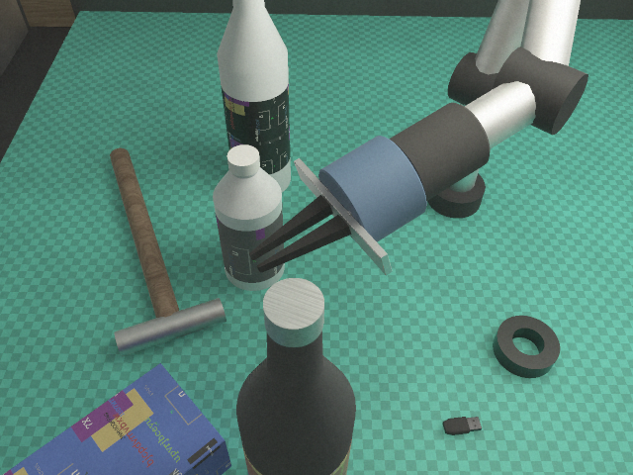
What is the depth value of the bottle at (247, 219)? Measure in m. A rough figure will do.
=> approximately 0.57 metres
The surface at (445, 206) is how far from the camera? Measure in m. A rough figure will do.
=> approximately 0.72 metres
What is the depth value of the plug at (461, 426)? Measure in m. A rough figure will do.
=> approximately 0.55 metres
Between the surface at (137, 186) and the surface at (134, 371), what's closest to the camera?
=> the surface at (134, 371)
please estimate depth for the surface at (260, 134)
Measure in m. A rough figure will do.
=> approximately 0.67 metres
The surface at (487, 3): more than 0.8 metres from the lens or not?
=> yep
